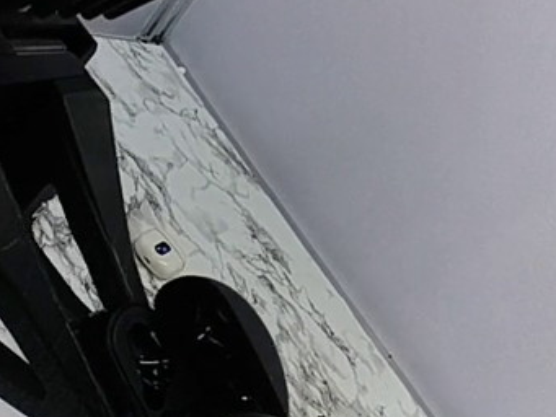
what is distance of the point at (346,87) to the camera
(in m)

Close to 0.760 meters.

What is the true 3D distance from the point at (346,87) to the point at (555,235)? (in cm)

Roughly 34.3 centimeters in a straight line.

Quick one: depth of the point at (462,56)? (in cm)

Roughly 66.6 centimeters.

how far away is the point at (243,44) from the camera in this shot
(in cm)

The camera is 85.0 centimeters from the point at (243,44).

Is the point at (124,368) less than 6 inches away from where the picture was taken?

Yes

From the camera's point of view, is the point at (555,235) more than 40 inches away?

No

